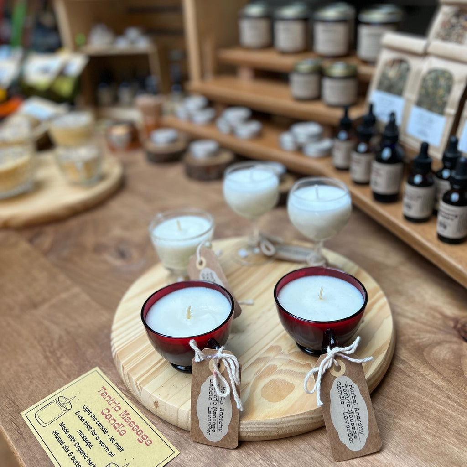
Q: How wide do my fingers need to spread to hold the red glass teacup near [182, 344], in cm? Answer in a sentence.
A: The red glass teacup near [182, 344] has a width of 8.1 cm.
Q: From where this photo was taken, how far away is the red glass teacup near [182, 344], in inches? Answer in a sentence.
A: The red glass teacup near [182, 344] sits 23.6 in from the camera.
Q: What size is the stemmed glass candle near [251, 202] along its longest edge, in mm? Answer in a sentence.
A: Along its longest axis, the stemmed glass candle near [251, 202] measures 118 mm.
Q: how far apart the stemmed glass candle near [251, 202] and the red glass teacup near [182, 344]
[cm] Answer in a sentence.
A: The segment joining the stemmed glass candle near [251, 202] and the red glass teacup near [182, 344] has a length of 23.3 cm.
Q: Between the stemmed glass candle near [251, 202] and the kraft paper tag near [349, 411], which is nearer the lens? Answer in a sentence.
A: Between the kraft paper tag near [349, 411] and the stemmed glass candle near [251, 202], the lens is nearest to the kraft paper tag.
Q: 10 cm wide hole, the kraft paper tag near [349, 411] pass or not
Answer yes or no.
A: yes
